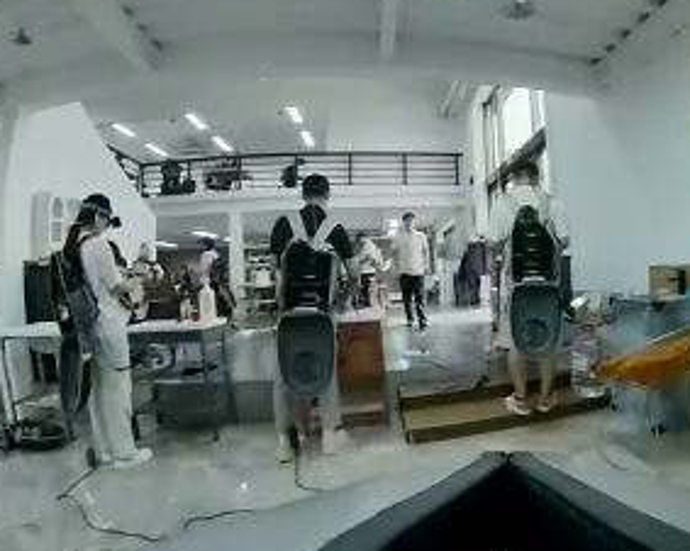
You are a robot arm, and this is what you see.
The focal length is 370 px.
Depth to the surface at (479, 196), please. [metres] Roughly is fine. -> Seen from the camera, the surface at (479, 196) lies at a depth of 4.45 m.
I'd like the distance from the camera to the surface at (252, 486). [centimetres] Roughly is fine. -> Seen from the camera, the surface at (252, 486) lies at a depth of 177 cm.
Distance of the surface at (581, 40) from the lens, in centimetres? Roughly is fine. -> The camera sees the surface at (581, 40) at a depth of 207 cm.
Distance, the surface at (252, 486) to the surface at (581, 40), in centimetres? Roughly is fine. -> The straight-line distance between the surface at (252, 486) and the surface at (581, 40) is 358 cm.
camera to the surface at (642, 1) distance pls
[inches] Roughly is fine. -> The depth of the surface at (642, 1) is 58 in.
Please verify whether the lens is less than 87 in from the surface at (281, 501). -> yes
